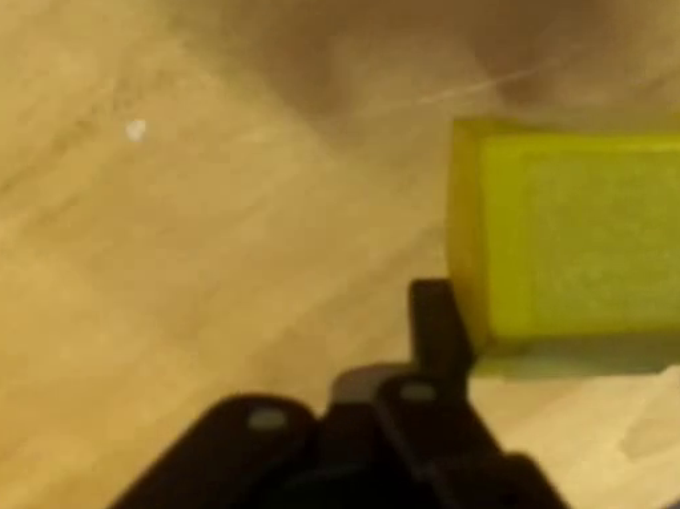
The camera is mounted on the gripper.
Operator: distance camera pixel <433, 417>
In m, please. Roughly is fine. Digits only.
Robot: 0.12
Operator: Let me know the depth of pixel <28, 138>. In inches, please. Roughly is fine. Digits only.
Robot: 9
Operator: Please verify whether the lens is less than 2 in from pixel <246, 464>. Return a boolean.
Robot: false
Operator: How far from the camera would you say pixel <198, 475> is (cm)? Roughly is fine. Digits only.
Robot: 11
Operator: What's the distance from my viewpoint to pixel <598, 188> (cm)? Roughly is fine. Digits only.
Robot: 13
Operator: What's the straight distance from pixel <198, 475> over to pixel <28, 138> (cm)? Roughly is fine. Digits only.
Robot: 13
